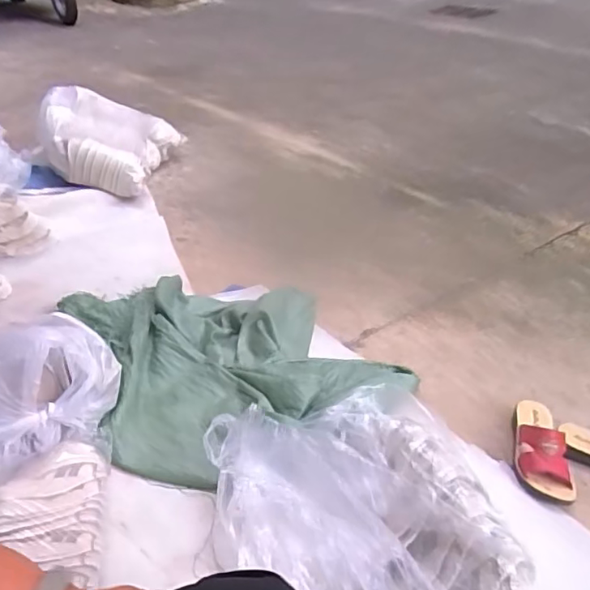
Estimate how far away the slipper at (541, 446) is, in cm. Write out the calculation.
Edge pixels: (530, 400), (551, 501)
Actual size across the view ≈ 18.8 cm
Size in the image = √((551 - 530)² + (501 - 400)²) = 103 px
Focal length ≈ 550 px
Distance from the camera = focal length · actual size / size in the image = 550 · 18.8 / 103 = 100.4 cm
